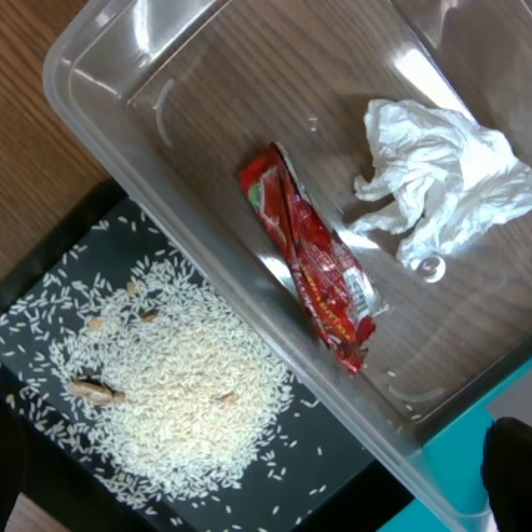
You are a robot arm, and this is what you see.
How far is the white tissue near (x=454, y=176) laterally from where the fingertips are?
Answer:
10.0cm to the right
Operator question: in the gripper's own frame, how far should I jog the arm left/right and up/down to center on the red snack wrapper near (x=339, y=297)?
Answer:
4.8cm to the right, then 6.9cm down
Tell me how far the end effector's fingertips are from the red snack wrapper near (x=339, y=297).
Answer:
~19.5cm
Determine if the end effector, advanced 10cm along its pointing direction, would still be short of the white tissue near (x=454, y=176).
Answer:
Yes
